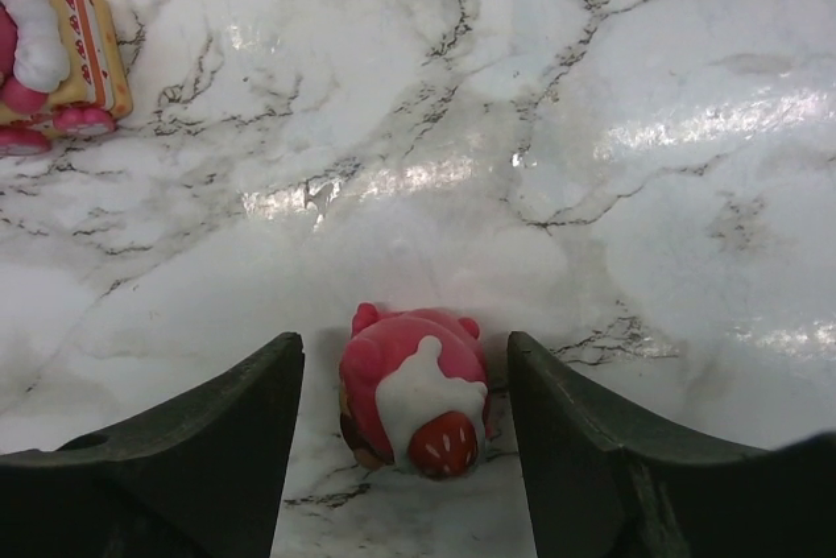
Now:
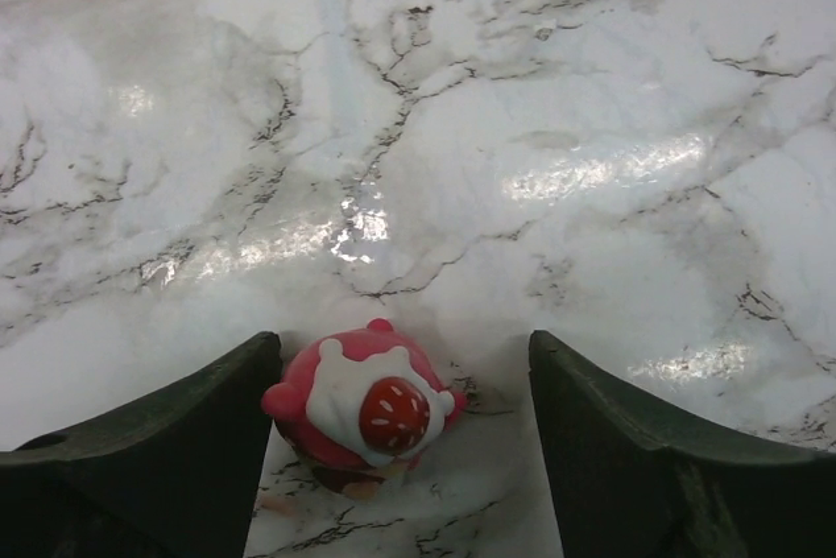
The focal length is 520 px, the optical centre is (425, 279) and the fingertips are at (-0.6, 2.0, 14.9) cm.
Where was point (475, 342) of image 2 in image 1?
[645, 281]
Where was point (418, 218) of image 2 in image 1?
[595, 146]
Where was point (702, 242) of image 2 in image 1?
out of view
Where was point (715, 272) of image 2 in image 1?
out of view
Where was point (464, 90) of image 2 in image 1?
[661, 4]
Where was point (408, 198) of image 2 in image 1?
[586, 124]
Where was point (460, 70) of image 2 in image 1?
out of view
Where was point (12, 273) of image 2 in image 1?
[189, 183]
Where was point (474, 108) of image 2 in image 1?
[670, 26]
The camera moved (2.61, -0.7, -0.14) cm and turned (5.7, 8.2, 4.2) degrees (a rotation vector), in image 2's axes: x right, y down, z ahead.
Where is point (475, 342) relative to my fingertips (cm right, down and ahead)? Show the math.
In image 1: (645, 281)
Lens distortion: small
With the camera's turn undone = (645, 281) rotated by (-5.7, -8.2, -4.2) degrees = (564, 319)
Disparity in x = 564 − 475 = 89 px
Pixels from centre = 564 − 425 = 139 px
Depth = (focal length × move right − pixels from centre × move ahead) / disparity = (520 × 2.61 − 139 × (-0.14)) / 89 = (1357.2 − (-19.46)) / 89 = 1376.66 / 89 = 15.5 cm
Right of the camera = (x − centre x) × depth / focal length = (475 − 425) × 15.5 / 520 = 1.5 cm
Down from the camera = (y − centre y) × depth / focal length = (342 − 279) × 15.5 / 520 = 1.9 cm
Offset = (right, down, depth) − fingertips = (1.5, 1.9, 15.5) − (-0.6, 2.0, 14.9) = (2.1, -0.1, 0.6) cm
Would closing now pinch that exact spot? maybe
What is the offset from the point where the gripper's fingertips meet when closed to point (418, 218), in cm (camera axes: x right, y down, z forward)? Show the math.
In image 1: (595, 146)
Lens distortion: small
With the camera's turn undone = (595, 146) rotated by (-5.7, -8.2, -4.2) degrees = (506, 195)
Disparity in x = 506 − 418 = 88 px
Pixels from centre = 506 − 425 = 81 px
Depth = (focal length × move right − pixels from centre × move ahead) / disparity = (520 × 2.61 − 81 × (-0.14)) / 88 = (1357.2 − (-11.34)) / 88 = 1368.54 / 88 = 15.6 cm
Right of the camera = (x − centre x) × depth / focal length = (418 − 425) × 15.6 / 520 = -0.2 cm
Down from the camera = (y − centre y) × depth / focal length = (218 − 279) × 15.6 / 520 = -1.8 cm
Offset = (right, down, depth) − fingertips = (-0.2, -1.8, 15.6) − (-0.6, 2.0, 14.9) = (0.4, -3.8, 0.7) cm
Would closing now pinch that exact spot? no
